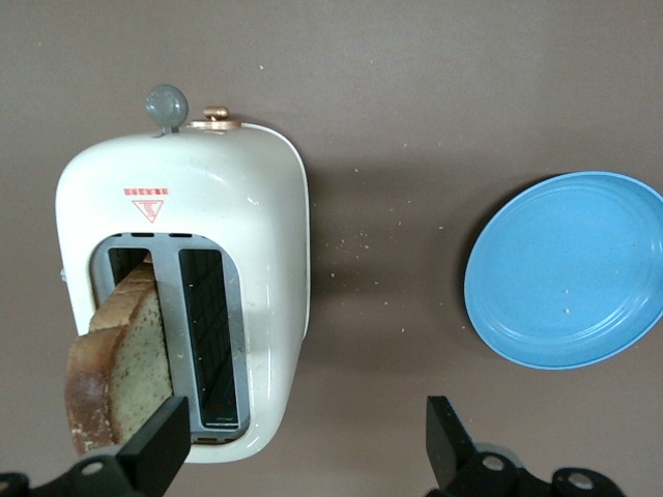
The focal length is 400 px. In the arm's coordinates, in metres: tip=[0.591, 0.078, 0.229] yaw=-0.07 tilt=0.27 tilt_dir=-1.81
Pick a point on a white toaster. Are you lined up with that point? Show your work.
White toaster: at (259, 239)
Going straight down, the gripper lands at: (334, 230)
Error right in the picture ≈ -0.035 m
Error up in the picture ≈ 0.045 m (as if seen from straight overhead; perspective puts the point's pixel below the landing spot)
Picture right, in the arm's axes = (cos(yaw), sin(yaw)) = (cos(-0.07), sin(-0.07)) = (0.998, -0.070)
Picture up, in the arm's axes = (-sin(yaw), cos(yaw)) = (0.070, 0.998)
Move = error right · picture right + error up · picture up = -0.035 · (0.998, -0.070) + 0.045 · (0.070, 0.998) = (-0.032, 0.047) m
Goal = tip + move = (0.591, 0.078) + (-0.032, 0.047) = (0.559, 0.125) m
Length of the move = √((-0.032)² + 0.047²) = 0.057 m
Lined up (within 0.02 m)? 0.057 ≥ 0.02, so no
